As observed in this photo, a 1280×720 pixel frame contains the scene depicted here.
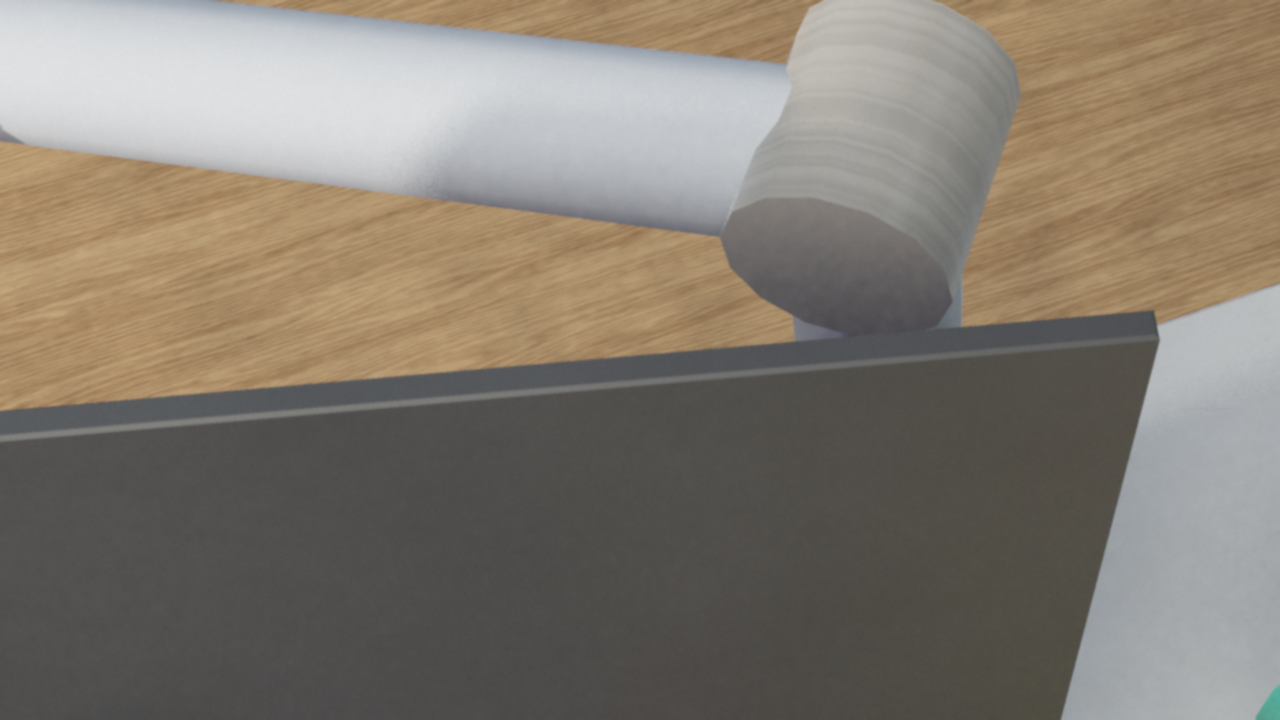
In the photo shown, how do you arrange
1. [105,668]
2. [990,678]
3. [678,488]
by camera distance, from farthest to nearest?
[990,678] > [105,668] > [678,488]

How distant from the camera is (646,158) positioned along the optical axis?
850 mm

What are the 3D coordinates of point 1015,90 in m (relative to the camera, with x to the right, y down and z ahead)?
(0.105, -0.075, 0.856)

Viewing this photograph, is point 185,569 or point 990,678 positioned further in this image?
point 990,678

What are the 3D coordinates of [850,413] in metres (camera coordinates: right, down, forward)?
(0.049, 0.012, 0.712)

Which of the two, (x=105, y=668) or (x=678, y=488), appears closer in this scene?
(x=678, y=488)

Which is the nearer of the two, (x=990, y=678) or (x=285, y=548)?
(x=285, y=548)

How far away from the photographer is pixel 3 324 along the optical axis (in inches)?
86.57

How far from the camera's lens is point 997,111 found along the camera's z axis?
2.765 feet

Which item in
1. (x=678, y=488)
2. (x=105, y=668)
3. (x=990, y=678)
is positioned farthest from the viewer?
(x=990, y=678)

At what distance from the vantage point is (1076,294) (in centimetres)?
219.8

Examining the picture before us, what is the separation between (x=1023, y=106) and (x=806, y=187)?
58.85 inches

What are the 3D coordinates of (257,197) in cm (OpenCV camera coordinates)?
(-28.1, -12.0, 225.0)

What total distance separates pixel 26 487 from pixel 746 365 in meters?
0.169

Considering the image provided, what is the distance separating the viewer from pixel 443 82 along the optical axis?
0.872 meters

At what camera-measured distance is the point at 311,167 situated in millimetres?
898

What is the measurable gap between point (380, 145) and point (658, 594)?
174 mm

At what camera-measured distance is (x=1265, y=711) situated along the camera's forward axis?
40.75 inches

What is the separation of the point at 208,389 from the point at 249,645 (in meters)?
1.395

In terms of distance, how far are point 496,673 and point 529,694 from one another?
1.8 cm

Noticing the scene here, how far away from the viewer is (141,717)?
2.701 ft

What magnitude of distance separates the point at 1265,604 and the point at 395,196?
1.139m

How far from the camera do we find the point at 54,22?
92.0cm
